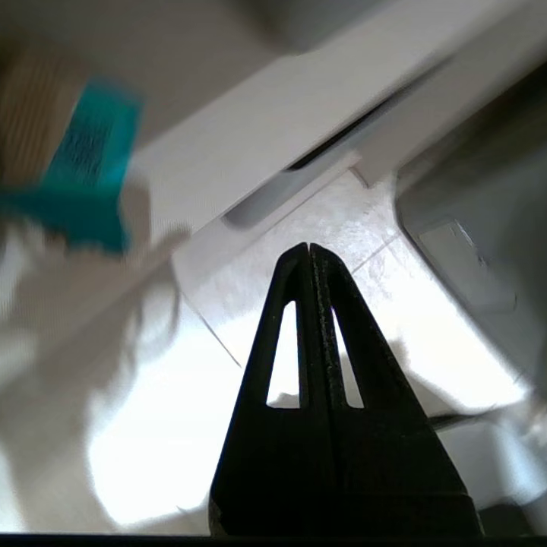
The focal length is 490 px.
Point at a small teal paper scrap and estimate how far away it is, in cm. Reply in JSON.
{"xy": [71, 202], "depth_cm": 31.4}
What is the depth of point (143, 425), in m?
0.735
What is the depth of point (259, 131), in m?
0.363
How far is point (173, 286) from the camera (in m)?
0.732
